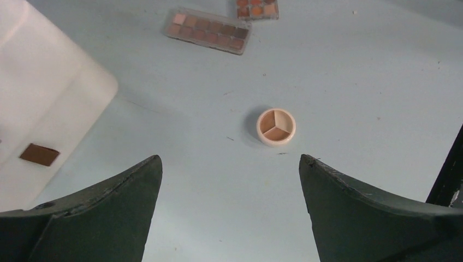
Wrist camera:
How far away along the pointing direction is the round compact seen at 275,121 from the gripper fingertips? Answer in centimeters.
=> ~12.0 cm
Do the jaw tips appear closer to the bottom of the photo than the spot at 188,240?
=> no
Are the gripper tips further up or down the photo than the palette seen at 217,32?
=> down
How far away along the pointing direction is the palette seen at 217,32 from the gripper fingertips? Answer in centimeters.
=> ~26.5 cm
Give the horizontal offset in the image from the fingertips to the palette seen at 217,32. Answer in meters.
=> left by 0.021 m
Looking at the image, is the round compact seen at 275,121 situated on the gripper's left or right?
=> right
